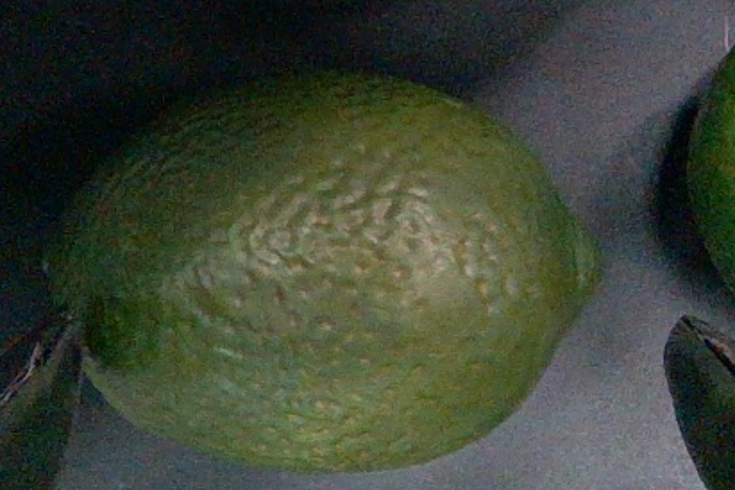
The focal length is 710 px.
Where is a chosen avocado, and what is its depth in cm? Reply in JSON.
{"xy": [324, 267], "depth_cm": 9.2}
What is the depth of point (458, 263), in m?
0.094
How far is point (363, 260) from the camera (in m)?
0.092
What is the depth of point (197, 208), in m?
0.098
